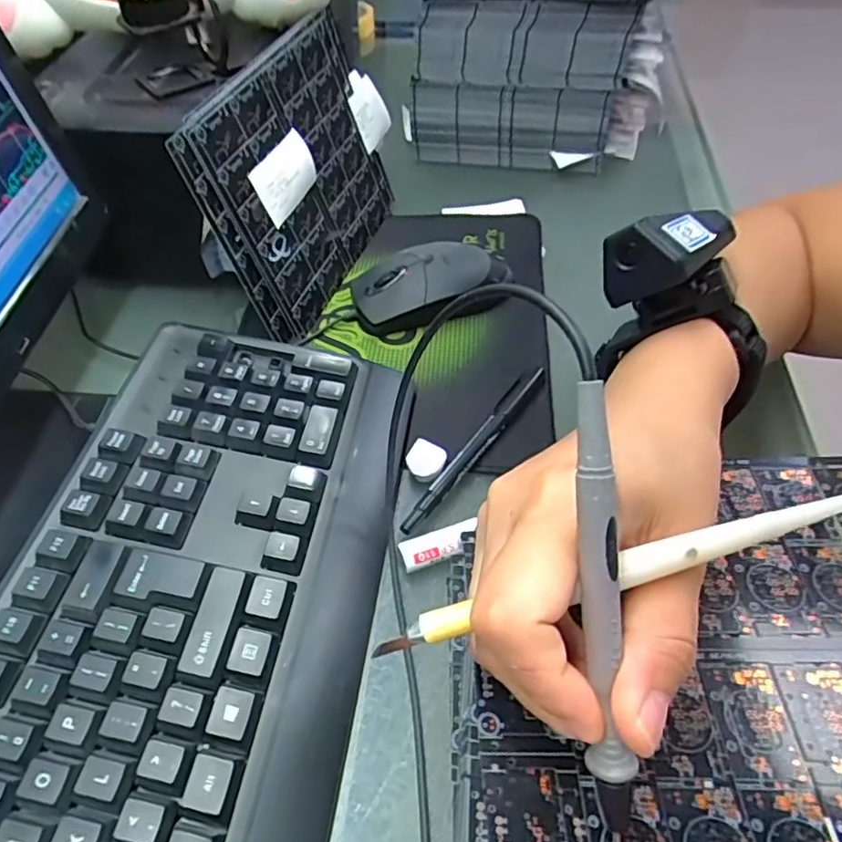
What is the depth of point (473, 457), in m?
0.337
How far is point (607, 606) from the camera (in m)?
0.159
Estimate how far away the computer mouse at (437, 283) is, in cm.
41.8
